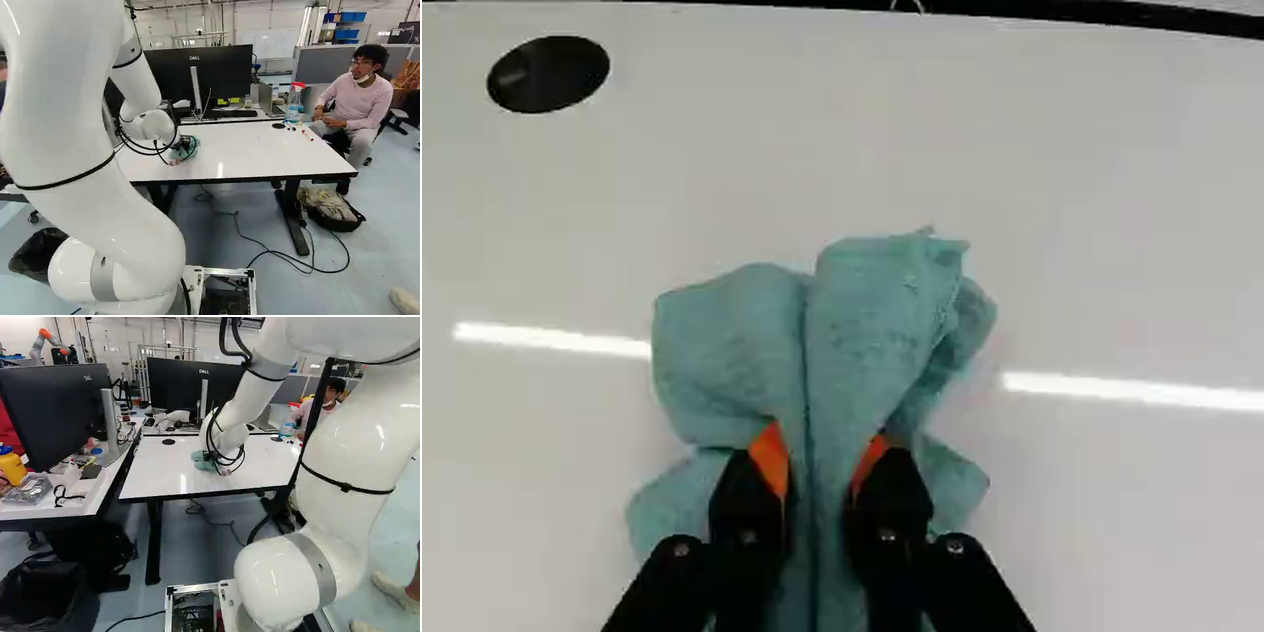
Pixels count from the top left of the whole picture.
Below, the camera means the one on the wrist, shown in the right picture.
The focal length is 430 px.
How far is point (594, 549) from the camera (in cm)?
18.4
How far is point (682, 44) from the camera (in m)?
0.33
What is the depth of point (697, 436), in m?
0.18
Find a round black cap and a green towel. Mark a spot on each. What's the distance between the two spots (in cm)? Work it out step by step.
Round black cap: pixel (547, 76), depth ≈ 30.9 cm
Green towel: pixel (884, 321), depth ≈ 14.9 cm
Difference in the image plane ≈ 29.4 cm
Depth difference = 30.9 − 14.9 = 16.0 cm
Distance = √(difference in the image plane² + depth difference²) = √(29.4² + 16.0²) = 33.5 cm
